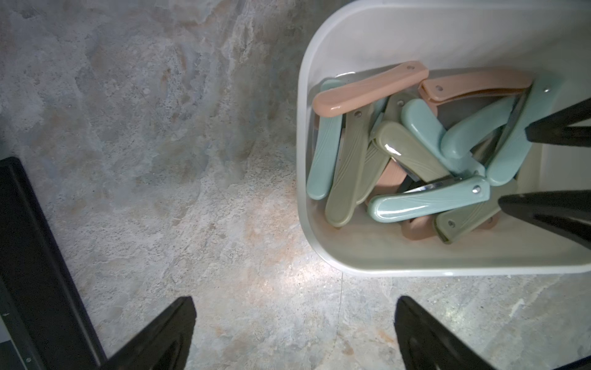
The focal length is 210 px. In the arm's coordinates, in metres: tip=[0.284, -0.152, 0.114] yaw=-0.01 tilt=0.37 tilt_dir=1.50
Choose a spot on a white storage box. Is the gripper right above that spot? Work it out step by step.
White storage box: pixel (530, 35)
Spot straight below the gripper: (289, 232)
Offset right in the image ≈ 0.170 m
Offset up in the image ≈ 0.145 m
Image right, in the arm's axes = (cos(yaw), sin(yaw)) = (cos(-0.01), sin(-0.01)) = (1.000, -0.010)
Image up, in the arm's axes = (-sin(yaw), cos(yaw)) = (0.010, 1.000)
Move = offset right × image right + offset up × image up = 0.170 × (1.000, -0.010) + 0.145 × (0.010, 1.000) = (0.171, 0.143) m
Goal = tip + move = (0.284, -0.152) + (0.171, 0.143) = (0.455, -0.009) m
Distance to move = √(0.171² + 0.143²) = 0.223 m
Lined up (within 0.02 m)? 0.223 ≥ 0.02, so no
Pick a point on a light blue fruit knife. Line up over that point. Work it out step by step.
Light blue fruit knife: pixel (319, 182)
Spot straight below the gripper: (289, 232)
Offset right in the image ≈ 0.025 m
Offset up in the image ≈ 0.047 m
Image right, in the arm's axes = (cos(yaw), sin(yaw)) = (cos(-0.01), sin(-0.01)) = (1.000, -0.010)
Image up, in the arm's axes = (-sin(yaw), cos(yaw)) = (0.010, 1.000)
Move = offset right × image right + offset up × image up = 0.025 × (1.000, -0.010) + 0.047 × (0.010, 1.000) = (0.025, 0.047) m
Goal = tip + move = (0.284, -0.152) + (0.025, 0.047) = (0.309, -0.105) m
Distance to move = √(0.025² + 0.047²) = 0.053 m
Already lined up (within 0.02 m)? 0.053 ≥ 0.02, so no
